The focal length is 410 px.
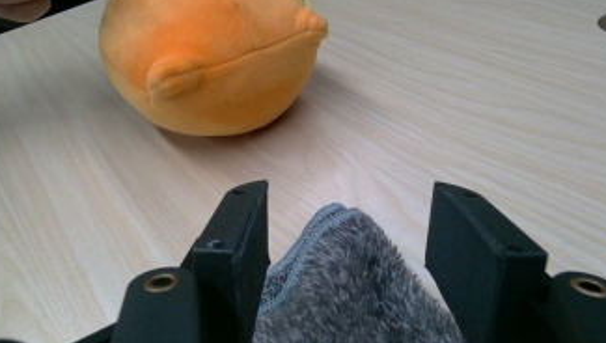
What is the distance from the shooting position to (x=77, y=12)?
1.716 ft

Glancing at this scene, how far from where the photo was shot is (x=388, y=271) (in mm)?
160

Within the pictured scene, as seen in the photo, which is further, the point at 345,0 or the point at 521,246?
the point at 345,0

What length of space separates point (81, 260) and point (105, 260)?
0.048 feet

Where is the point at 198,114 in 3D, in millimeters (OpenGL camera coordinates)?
(-58, 31, -226)

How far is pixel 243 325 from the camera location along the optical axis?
0.242 ft

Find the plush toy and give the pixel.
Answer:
(204, 47)

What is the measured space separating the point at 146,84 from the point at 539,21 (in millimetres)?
316

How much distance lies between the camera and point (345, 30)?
1.229ft

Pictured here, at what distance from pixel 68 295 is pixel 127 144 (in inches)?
4.77

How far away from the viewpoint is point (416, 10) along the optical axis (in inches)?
15.22

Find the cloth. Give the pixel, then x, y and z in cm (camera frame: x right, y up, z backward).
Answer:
[353, 323], at (1.6, -4.9, -13.0)

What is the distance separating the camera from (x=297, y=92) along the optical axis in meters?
0.256

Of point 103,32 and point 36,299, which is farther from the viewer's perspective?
point 103,32

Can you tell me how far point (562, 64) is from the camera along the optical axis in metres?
0.285

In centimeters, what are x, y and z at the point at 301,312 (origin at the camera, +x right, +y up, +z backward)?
(-0.1, -4.8, -13.6)

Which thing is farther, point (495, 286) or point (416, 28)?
point (416, 28)

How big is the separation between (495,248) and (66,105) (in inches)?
14.57

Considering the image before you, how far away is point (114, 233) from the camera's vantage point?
22.7cm
